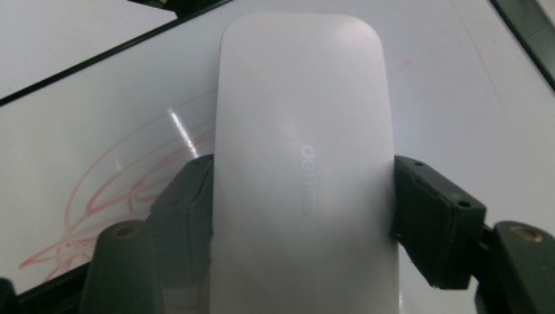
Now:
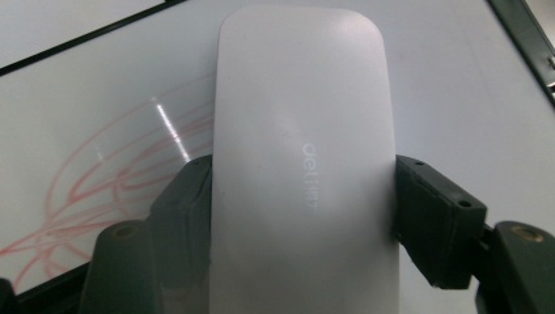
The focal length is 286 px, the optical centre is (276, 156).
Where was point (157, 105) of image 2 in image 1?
[173, 116]
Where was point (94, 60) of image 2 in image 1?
[112, 76]
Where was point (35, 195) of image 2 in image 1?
[56, 207]
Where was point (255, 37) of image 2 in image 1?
[266, 47]
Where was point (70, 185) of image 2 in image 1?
[88, 196]
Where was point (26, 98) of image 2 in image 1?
[48, 114]
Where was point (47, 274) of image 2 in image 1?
hidden
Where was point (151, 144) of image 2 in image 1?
[166, 155]
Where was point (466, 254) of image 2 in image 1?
on the gripper
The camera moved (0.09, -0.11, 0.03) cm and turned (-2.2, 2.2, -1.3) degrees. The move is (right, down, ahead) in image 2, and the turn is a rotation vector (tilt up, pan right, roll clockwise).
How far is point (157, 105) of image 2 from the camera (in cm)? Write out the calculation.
In image 1: (173, 116)
Lens distortion: small
Corrected for the turn = (173, 116) rotated by (2.2, -2.2, 1.3) degrees = (161, 102)
Shift in x = 161 - 157 = 4 px, too small to triangulate
Estimated depth ≈ 11.9 cm
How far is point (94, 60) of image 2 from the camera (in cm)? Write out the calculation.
In image 1: (112, 76)
Lens distortion: small
Corrected for the turn = (112, 76) rotated by (2.2, -2.2, 1.3) degrees = (97, 58)
Shift in x = 97 - 94 = 3 px, too small to triangulate
Estimated depth ≈ 12.0 cm
